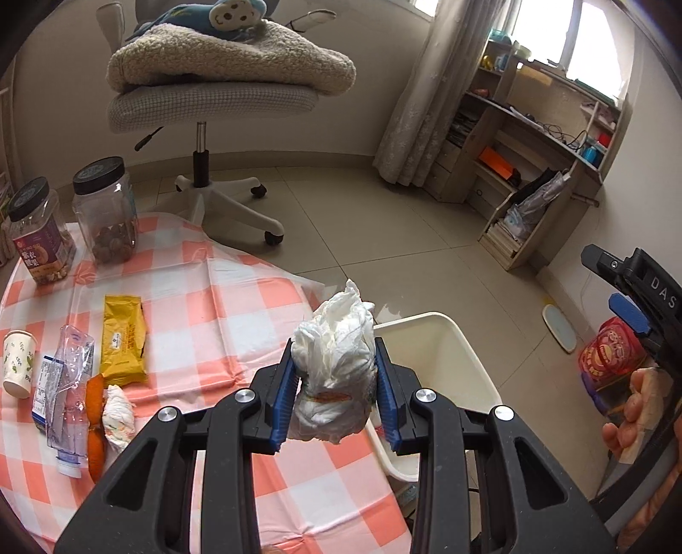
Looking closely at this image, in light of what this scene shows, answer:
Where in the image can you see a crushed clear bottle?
(68,401)

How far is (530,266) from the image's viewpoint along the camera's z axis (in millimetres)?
1282

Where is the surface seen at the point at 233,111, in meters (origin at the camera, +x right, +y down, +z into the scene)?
(-0.191, -0.320, 0.391)

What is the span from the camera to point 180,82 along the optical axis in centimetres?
31.3

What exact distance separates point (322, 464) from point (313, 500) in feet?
0.146

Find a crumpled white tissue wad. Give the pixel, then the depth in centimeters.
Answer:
(337, 362), 9.1 centimeters

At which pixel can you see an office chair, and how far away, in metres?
(213, 97), 0.340 metres

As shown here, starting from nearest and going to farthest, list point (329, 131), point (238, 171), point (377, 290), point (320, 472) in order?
point (320, 472), point (377, 290), point (238, 171), point (329, 131)

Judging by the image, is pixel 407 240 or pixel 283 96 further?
pixel 407 240

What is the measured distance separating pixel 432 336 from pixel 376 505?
12.02 inches

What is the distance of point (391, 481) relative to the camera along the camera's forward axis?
9.57 inches

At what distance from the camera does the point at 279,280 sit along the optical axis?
15.90 inches

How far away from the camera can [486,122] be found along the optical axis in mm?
1123

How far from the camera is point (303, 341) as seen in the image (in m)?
0.100

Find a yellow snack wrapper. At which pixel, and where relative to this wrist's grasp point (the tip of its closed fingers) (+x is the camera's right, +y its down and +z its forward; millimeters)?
(124,341), offset (-272, 42, 120)

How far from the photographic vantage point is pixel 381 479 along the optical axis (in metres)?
0.232

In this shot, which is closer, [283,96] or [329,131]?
[283,96]

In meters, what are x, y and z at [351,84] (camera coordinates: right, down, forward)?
(0.039, -0.491, 0.517)

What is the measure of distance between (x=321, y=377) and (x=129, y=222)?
42.7 centimetres

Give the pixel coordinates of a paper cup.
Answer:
(18, 362)

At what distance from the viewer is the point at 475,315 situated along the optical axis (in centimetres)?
87.0

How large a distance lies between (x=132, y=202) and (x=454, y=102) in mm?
1474

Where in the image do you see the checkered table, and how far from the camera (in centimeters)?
(222, 298), 34.6 centimeters
